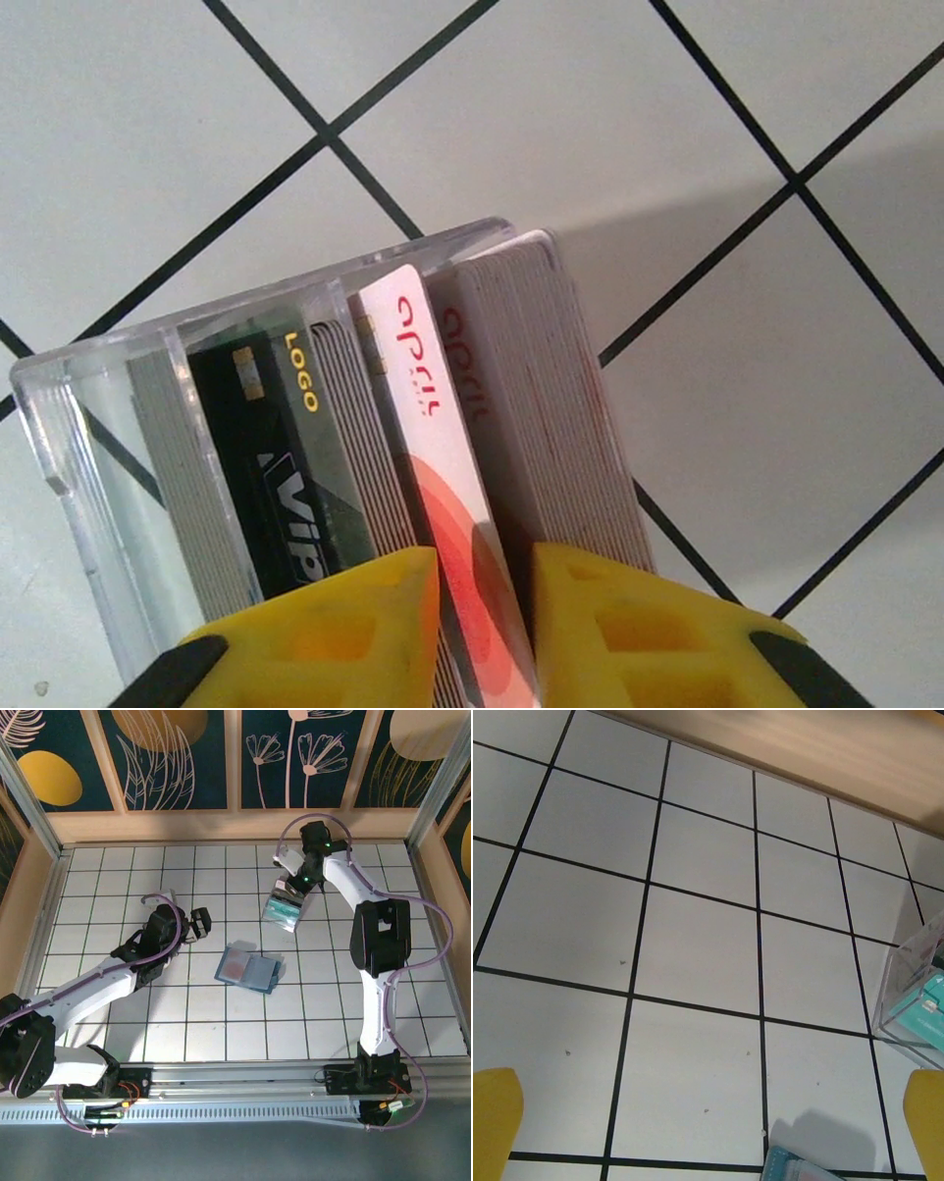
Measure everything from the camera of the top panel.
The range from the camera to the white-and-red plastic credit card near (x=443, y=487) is 9.5 cm.
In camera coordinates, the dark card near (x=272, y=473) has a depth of 11.9 cm.
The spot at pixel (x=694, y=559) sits 17.9 cm from the camera.
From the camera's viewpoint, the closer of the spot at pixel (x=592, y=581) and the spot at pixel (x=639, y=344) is the spot at pixel (x=592, y=581).
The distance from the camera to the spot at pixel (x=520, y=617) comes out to 8.7 cm.
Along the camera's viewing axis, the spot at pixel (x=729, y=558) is 18.0 cm out.
